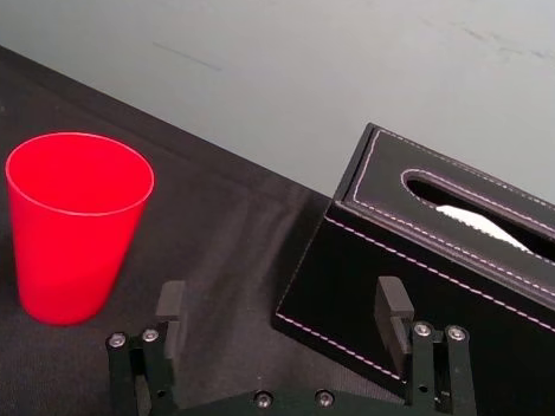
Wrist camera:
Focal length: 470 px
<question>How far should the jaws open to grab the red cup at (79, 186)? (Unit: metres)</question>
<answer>0.055m</answer>
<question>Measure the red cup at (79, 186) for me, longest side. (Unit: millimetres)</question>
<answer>92mm</answer>
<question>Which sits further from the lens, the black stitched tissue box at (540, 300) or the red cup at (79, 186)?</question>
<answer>the red cup</answer>
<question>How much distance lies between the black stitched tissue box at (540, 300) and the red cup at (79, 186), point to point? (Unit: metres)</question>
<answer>0.234m</answer>
